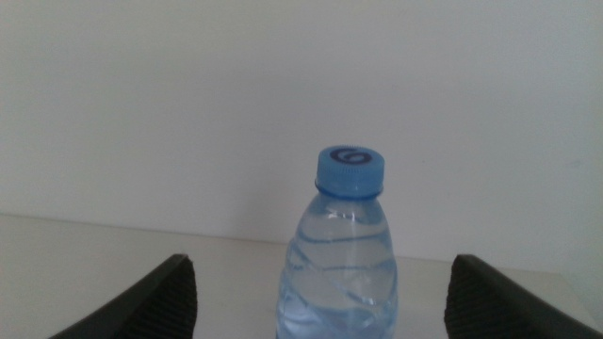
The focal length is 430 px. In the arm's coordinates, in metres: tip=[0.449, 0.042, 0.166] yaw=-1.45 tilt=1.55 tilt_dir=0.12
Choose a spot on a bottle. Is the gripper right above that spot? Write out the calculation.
Bottle: pixel (337, 290)
Spot straight below the gripper: below the image
Gap right in the image ≈ 0.015 m
Gap up in the image ≈ 0.077 m
Image right, in the arm's axes = (cos(yaw), sin(yaw)) = (cos(-1.45), sin(-1.45)) = (0.121, -0.993)
Image up, in the arm's axes = (-sin(yaw), cos(yaw)) = (0.993, 0.121)
Move = gap right × image right + gap up × image up = 0.015 × (0.121, -0.993) + 0.077 × (0.993, 0.121) = (0.078, -0.006) m
Target = tip + move = (0.449, 0.042) + (0.078, -0.006) = (0.527, 0.036) m
Length of the move = √(0.078² + (-0.006)²) = 0.078 m
Lined up (within 0.02 m)? 0.078 ≥ 0.02, so no
